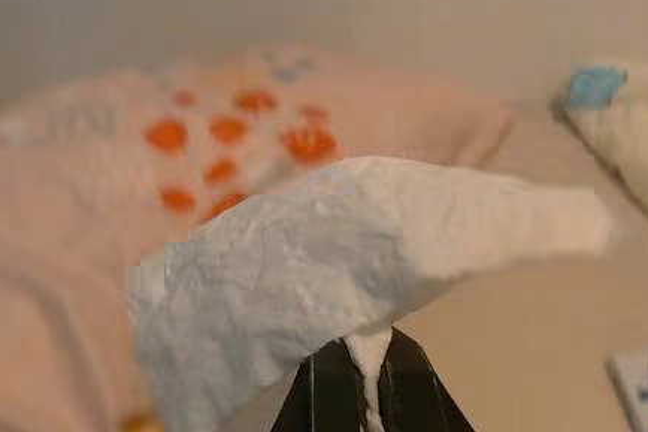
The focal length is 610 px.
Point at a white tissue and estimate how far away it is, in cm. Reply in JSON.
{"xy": [315, 262], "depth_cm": 10.8}
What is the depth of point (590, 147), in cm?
74.1
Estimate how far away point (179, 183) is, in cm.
37.5
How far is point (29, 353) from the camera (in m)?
0.283
